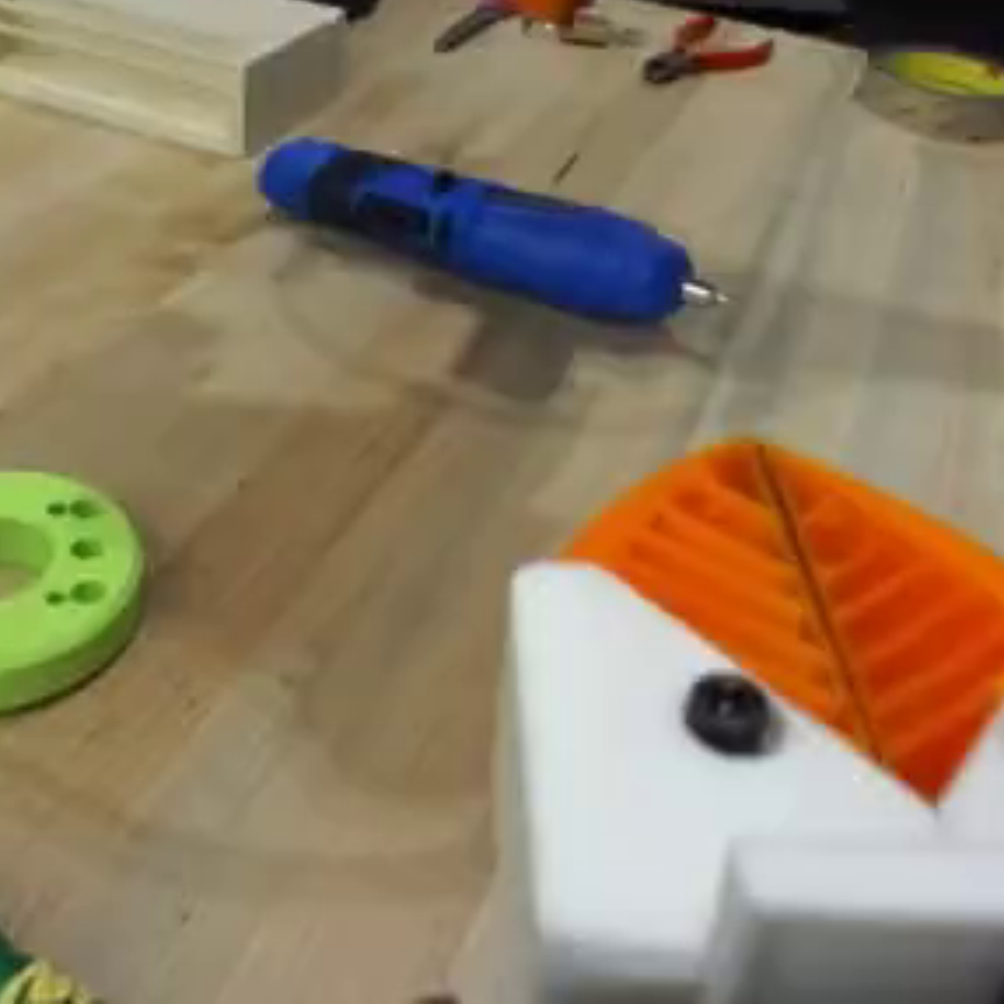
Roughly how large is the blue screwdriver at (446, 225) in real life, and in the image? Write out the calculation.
True span ≈ 22.0 cm
Edge pixels: (259, 178), (724, 295)
Span in the image = √((724 − 259)² + (295 − 178)²) = 479 px
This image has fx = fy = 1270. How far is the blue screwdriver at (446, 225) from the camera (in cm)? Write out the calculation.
Depth = focal length × true span ÷ span in the image = 1270 × 22.0 ÷ 479 = 58.3 cm
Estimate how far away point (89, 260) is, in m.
0.560
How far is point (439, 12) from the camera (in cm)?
90.3
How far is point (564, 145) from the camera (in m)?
0.723
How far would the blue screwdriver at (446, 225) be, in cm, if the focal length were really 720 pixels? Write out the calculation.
Depth = focal length × true span ÷ span in the image = 720 × 22.0 ÷ 479 = 33.1 cm
